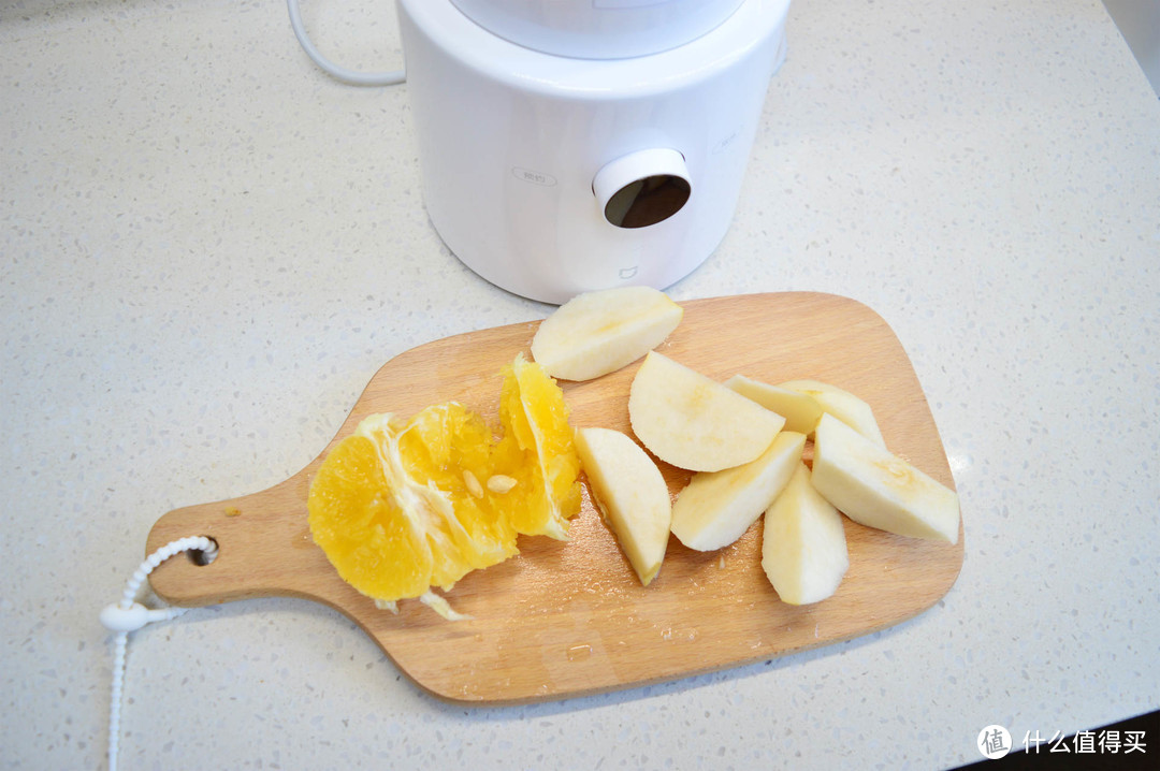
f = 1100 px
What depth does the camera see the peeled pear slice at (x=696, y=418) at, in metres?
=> The peeled pear slice at (x=696, y=418) sits about 0.470 metres away.
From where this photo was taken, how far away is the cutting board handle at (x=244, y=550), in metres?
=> About 0.457 metres.
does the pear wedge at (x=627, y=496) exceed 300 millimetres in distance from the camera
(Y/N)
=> Y.
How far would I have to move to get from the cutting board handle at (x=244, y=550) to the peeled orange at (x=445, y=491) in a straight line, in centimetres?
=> Just about 8.9 centimetres.
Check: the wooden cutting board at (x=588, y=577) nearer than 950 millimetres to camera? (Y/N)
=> Y.
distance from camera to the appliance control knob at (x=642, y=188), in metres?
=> It's about 0.441 metres away.
